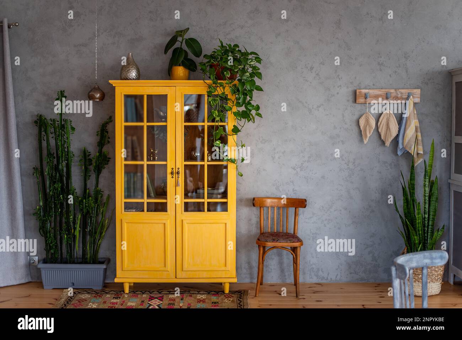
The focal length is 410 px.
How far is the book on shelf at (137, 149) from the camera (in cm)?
349.2
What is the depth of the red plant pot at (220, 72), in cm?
347.1
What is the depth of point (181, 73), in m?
3.54
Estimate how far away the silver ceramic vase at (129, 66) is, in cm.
351.8
